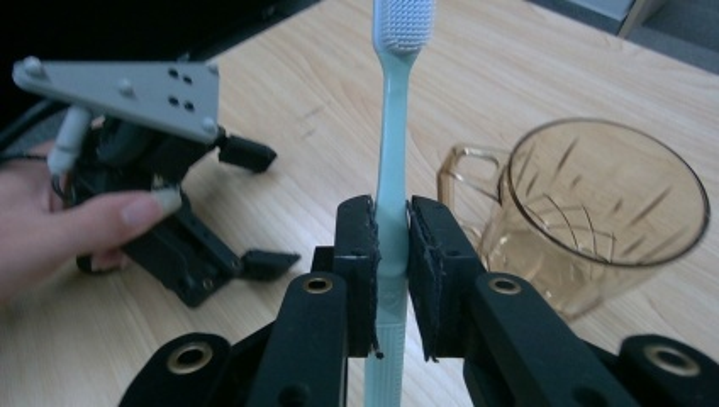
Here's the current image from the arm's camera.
Input: Give the 3D distance separating the spot at <514, 248> and the spot at <395, 345>. [metres] Leave out the unit.
Output: 0.090
Input: distance from camera to the spot at <395, 345>, in metres? Leave out the unit.
Output: 0.104
Input: Give me the depth of the spot at <390, 312>. [metres] Leave out the unit.
Output: 0.102
Input: For the spot at <419, 97> and the spot at <514, 248>, how much farther from the camera is the first, in metres? Leave out the unit.
Output: 0.172
Input: Measure the spot at <390, 312> to the spot at <82, 379>, straight line. [metres] Leave out the unit.
Output: 0.225
